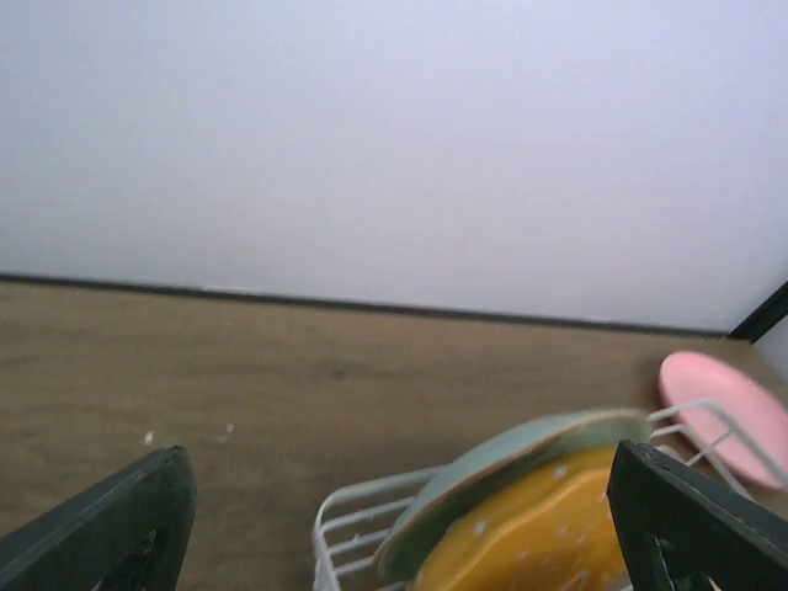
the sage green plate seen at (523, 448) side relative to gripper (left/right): right
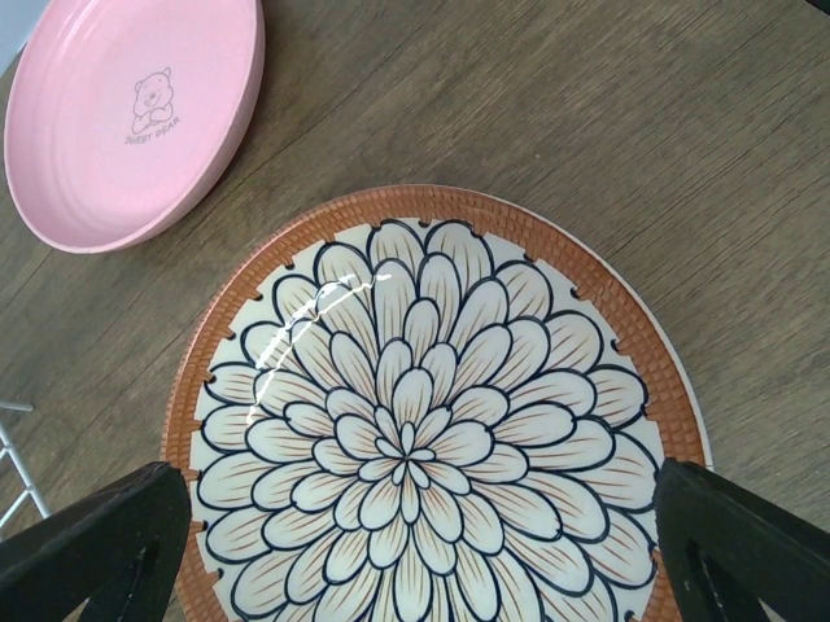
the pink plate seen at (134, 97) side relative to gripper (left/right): left
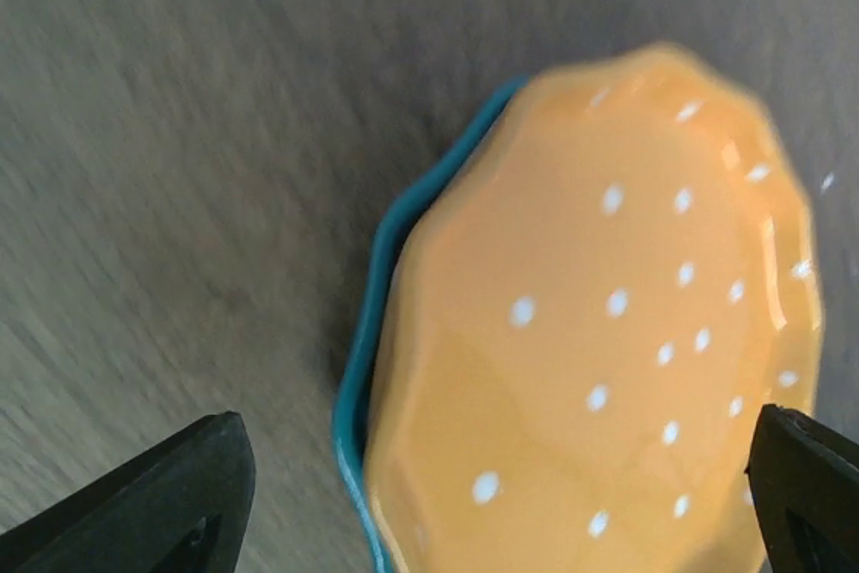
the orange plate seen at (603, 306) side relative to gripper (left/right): right
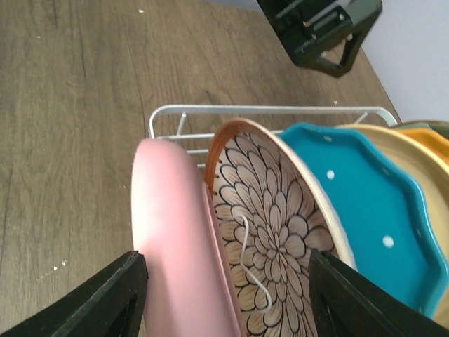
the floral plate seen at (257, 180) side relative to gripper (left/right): right
